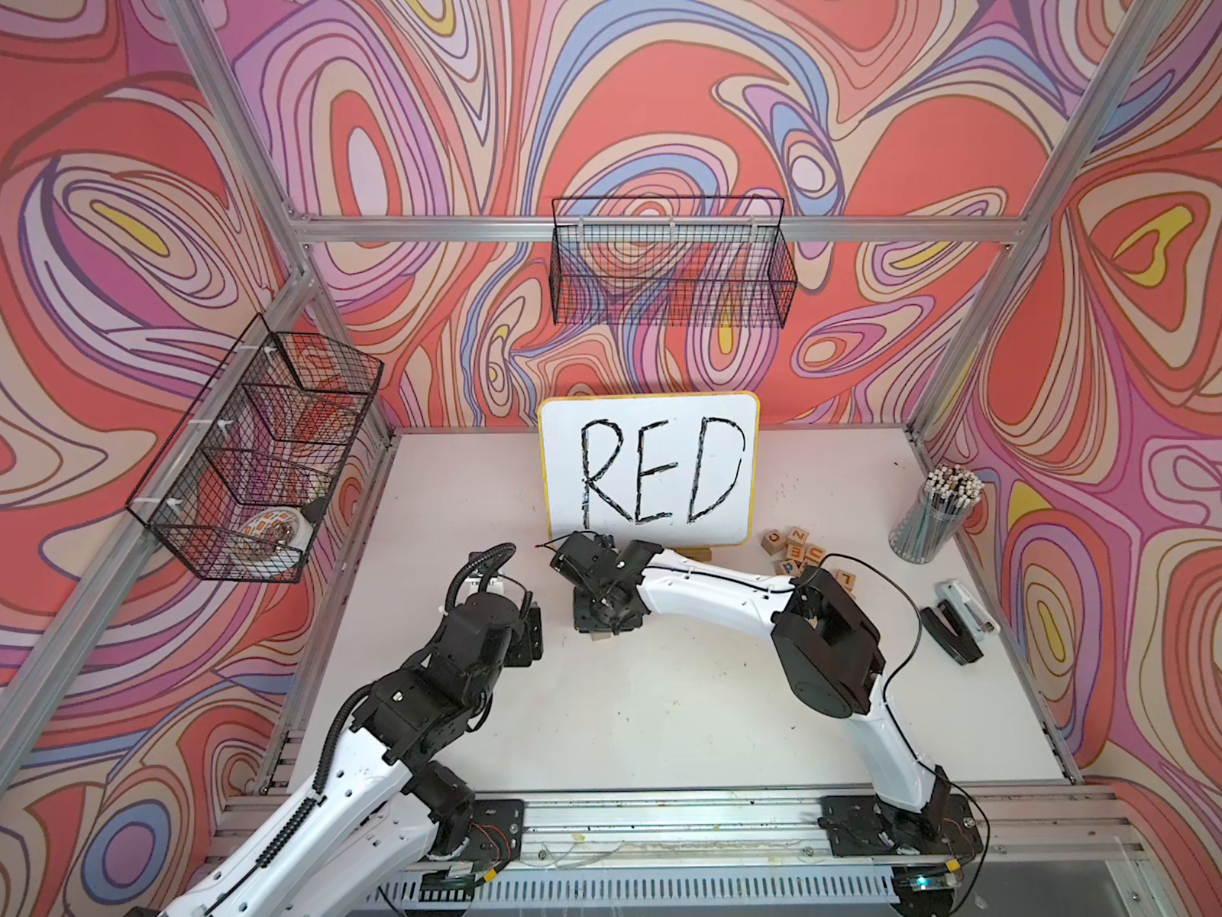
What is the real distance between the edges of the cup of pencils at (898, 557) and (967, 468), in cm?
20.2
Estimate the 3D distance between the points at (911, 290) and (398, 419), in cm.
107.3
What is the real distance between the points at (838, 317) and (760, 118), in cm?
39.0
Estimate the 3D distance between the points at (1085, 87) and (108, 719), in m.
1.447
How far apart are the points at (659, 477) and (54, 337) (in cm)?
73.1
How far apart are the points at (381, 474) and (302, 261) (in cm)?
43.0
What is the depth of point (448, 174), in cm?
86.8
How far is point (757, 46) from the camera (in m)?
0.756
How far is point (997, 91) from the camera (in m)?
0.787
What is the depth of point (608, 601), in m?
0.679
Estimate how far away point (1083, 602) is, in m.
0.819
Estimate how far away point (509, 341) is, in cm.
110.2
